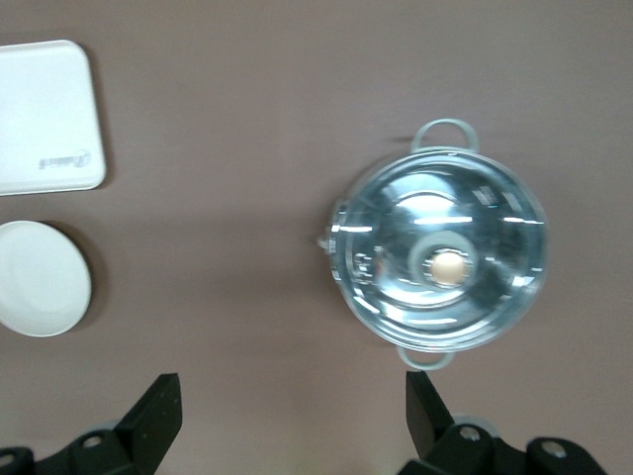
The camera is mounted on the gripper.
the spot at x=245, y=201 distance from viewpoint (millimeters) = 589
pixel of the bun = No bun visible.
distance camera to the spot at x=418, y=437 (millimeters) = 130
plate pixel = x=40, y=279
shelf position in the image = No shelf visible.
